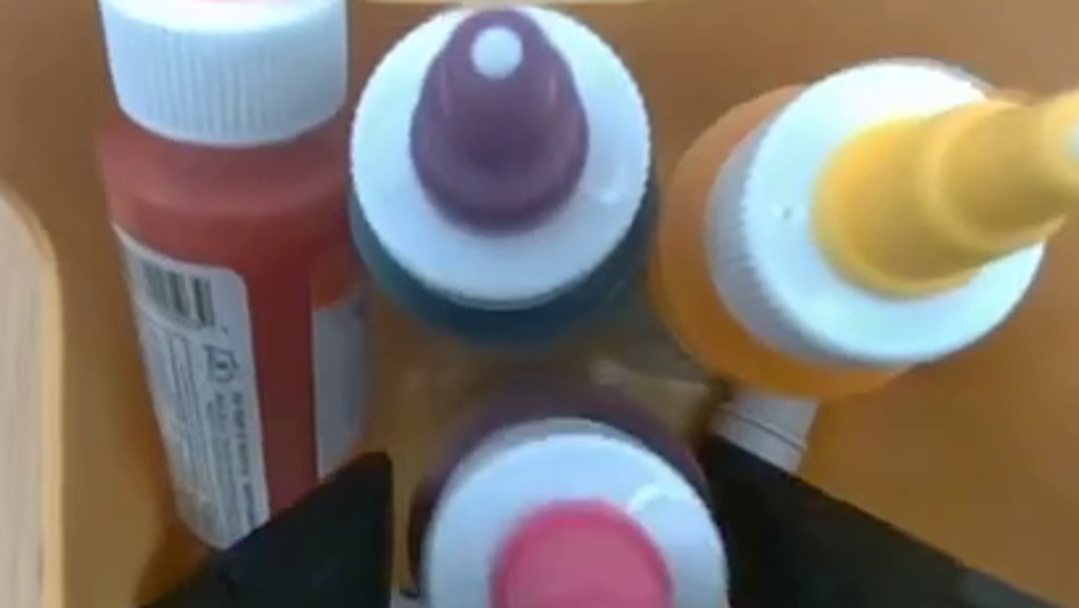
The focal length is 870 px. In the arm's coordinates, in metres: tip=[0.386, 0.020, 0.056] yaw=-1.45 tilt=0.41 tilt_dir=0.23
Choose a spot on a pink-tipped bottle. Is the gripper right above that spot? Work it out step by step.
Pink-tipped bottle: pixel (575, 564)
Where the gripper would land: (543, 511)
Offset right in the picture: about 0.002 m
Offset up in the picture: about -0.001 m
Picture right, in the arm's axes = (cos(yaw), sin(yaw)) = (cos(-1.45), sin(-1.45)) = (0.121, -0.993)
Picture up, in the arm's axes = (-sin(yaw), cos(yaw)) = (0.993, 0.121)
Move = offset right * picture right + offset up * picture up = 0.002 * (0.121, -0.993) + (-0.001) * (0.993, 0.121) = (-0.001, -0.002) m
Target = tip + move = (0.386, 0.020) + (-0.001, -0.002) = (0.385, 0.018) m
Length of the move = sqrt((-0.001)^2 + (-0.002)^2) = 0.002 m
Lined up (within 0.02 m)? 0.002 < 0.02, so yes
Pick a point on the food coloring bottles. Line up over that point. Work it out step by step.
Food coloring bottles: pixel (490, 186)
Where the gripper would land: (543, 511)
Offset right in the picture: about -0.006 m
Offset up in the picture: about 0.032 m
Picture right, in the arm's axes = (cos(yaw), sin(yaw)) = (cos(-1.45), sin(-1.45)) = (0.121, -0.993)
Picture up, in the arm's axes = (-sin(yaw), cos(yaw)) = (0.993, 0.121)
Move = offset right * picture right + offset up * picture up = -0.006 * (0.121, -0.993) + 0.032 * (0.993, 0.121) = (0.031, 0.010) m
Target = tip + move = (0.386, 0.020) + (0.031, 0.010) = (0.417, 0.030) m
Length of the move = sqrt(0.031^2 + 0.010^2) = 0.033 m
Already lined up (within 0.02 m)? 0.033 >= 0.02, so no
